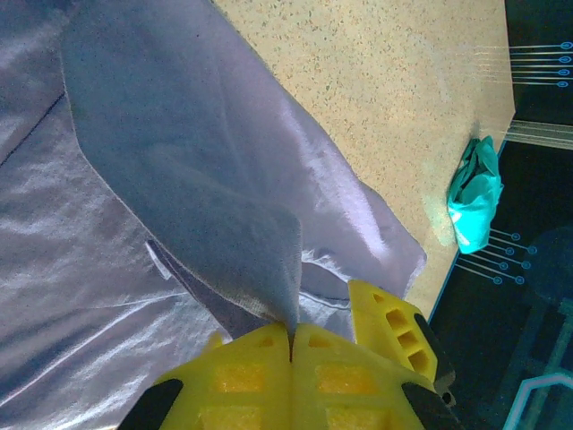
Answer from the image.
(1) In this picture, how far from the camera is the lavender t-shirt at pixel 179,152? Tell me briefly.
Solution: Depth: 20.6 centimeters.
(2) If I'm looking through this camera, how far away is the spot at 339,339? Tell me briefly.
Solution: About 8.0 centimeters from the camera.
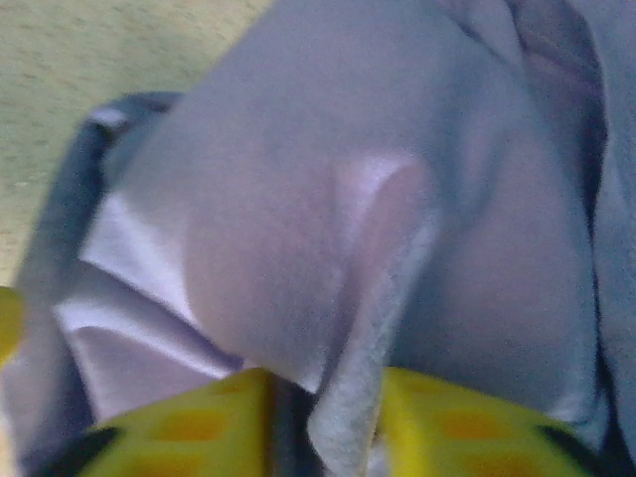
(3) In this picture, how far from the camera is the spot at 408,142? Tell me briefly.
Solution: Depth: 10.5 centimeters.
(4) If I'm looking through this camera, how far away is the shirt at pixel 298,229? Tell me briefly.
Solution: About 10.3 centimeters from the camera.
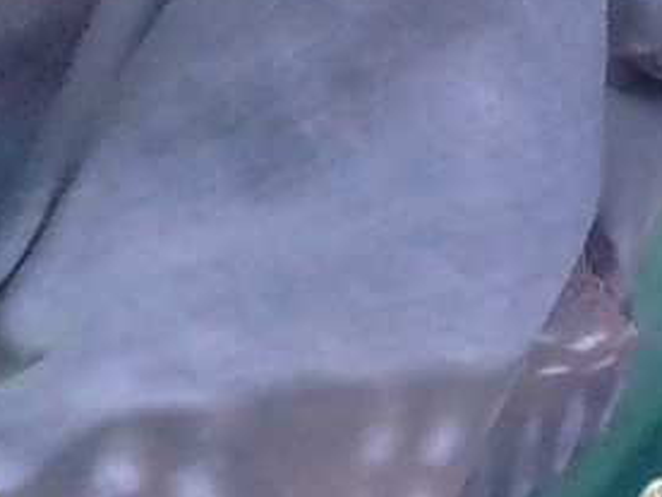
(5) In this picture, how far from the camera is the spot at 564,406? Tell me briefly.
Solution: Depth: 18.1 centimeters.
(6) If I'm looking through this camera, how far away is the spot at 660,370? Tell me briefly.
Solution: About 21.1 centimeters from the camera.
